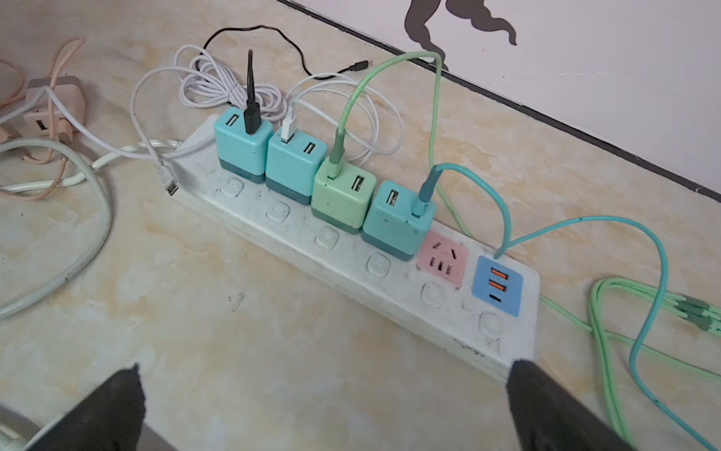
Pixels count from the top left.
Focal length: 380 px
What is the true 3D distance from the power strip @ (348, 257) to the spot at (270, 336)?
75mm.

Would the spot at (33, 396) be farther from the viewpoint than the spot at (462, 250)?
No.

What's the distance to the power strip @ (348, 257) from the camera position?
281mm.

